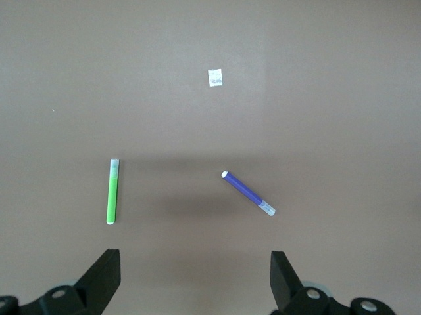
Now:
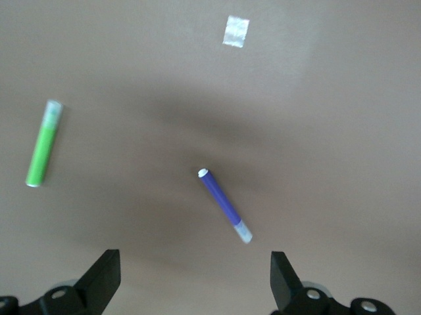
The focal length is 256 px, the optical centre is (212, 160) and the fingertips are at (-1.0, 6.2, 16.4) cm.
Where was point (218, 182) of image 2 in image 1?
[237, 177]
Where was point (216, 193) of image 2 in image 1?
[238, 185]
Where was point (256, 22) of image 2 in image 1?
[226, 68]
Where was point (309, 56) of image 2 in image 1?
[265, 75]
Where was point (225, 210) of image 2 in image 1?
[248, 195]
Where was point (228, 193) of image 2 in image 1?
[246, 183]
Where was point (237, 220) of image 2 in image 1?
[259, 201]
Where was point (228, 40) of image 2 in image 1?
[212, 83]
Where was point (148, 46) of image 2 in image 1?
[164, 104]
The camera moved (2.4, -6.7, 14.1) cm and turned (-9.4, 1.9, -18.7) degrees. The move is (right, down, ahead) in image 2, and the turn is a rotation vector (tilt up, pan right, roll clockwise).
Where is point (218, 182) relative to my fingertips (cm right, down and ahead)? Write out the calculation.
Match in image 1: (237, 177)
Lens distortion: small
Without the rotation = (237, 177) rotated by (9.4, -1.9, 18.7) degrees = (229, 141)
Shift in y = 141 - 182 = -41 px
Pixels from centre = 141 - 160 = -19 px
Depth = (focal length · move down - pixels from centre · move ahead) / shift = (256 · (-6.7) - (-19) · 14.1) / (-41) = (-1715.2 - (-267.9)) / (-41) = -1447.3 / (-41) = 35.3 cm
Right of the camera = (x - centre x) · depth / focal length = (218 - 212) · 35.3 / 256 = 0.8 cm
Down from the camera = (y - centre y) · depth / focal length = (182 - 160) · 35.3 / 256 = 3.0 cm
Offset = (right, down, depth) - fingertips = (0.8, 3.0, 35.3) - (-1.0, 6.2, 16.4) = (1.8, -3.2, 18.9) cm
Would closing now pinch that exact spot? no
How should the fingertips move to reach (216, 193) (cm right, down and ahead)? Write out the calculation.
Match in image 1: (238, 185)
Lens distortion: small
Without the rotation = (238, 185) rotated by (9.4, -1.9, 18.7) degrees = (227, 149)
Shift in y = 149 - 193 = -44 px
Pixels from centre = 149 - 160 = -11 px
Depth = (focal length · move down - pixels from centre · move ahead) / shift = (256 · (-6.7) - (-11) · 14.1) / (-44) = (-1715.2 - (-155.1)) / (-44) = -1560.1 / (-44) = 35.5 cm
Right of the camera = (x - centre x) · depth / focal length = (216 - 212) · 35.5 / 256 = 0.6 cm
Down from the camera = (y - centre y) · depth / focal length = (193 - 160) · 35.5 / 256 = 4.6 cm
Offset = (right, down, depth) - fingertips = (0.6, 4.6, 35.5) - (-1.0, 6.2, 16.4) = (1.6, -1.6, 19.1) cm
Would closing now pinch that exact spot? no
